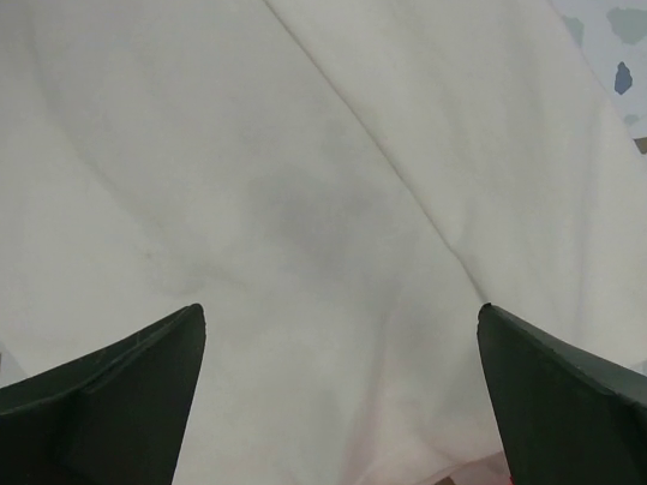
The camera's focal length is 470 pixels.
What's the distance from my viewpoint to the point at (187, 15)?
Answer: about 10.4 in
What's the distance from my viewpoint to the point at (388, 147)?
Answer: about 10.3 in
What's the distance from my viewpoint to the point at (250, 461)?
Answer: about 11.4 in
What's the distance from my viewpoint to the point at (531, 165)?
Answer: about 10.0 in
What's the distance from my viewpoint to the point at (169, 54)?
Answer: about 10.6 in
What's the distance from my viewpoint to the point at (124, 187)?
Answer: about 11.0 in
